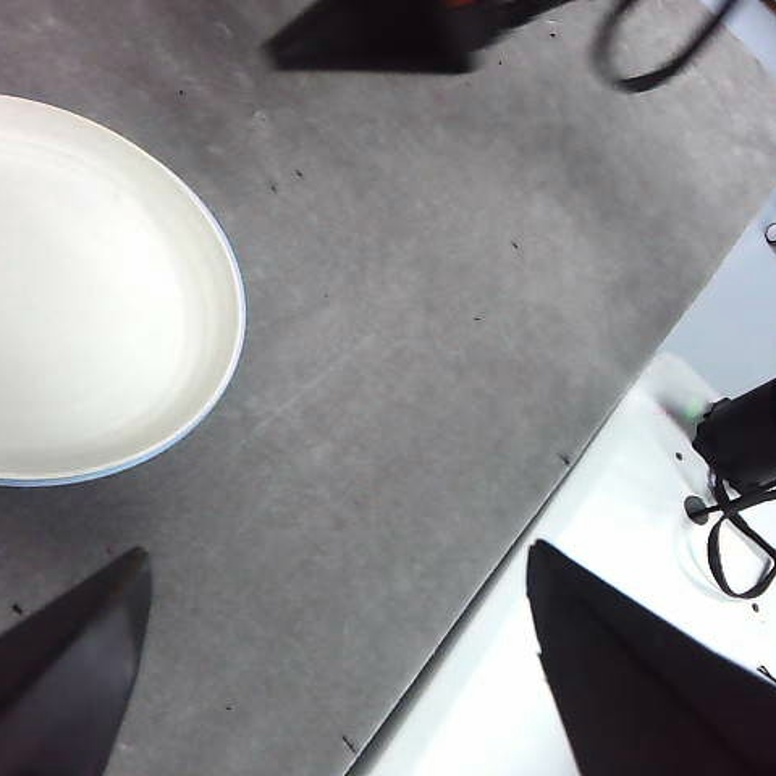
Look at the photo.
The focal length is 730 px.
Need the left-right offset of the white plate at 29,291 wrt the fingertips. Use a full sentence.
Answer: The lateral shift required before the jaws line up with the white plate at 29,291 is 0.147 m left.
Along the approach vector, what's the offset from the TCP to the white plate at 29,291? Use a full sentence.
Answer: Counting only the direction the gripper points, the white plate at 29,291 is ahead of the jaw tips by 0.235 m.
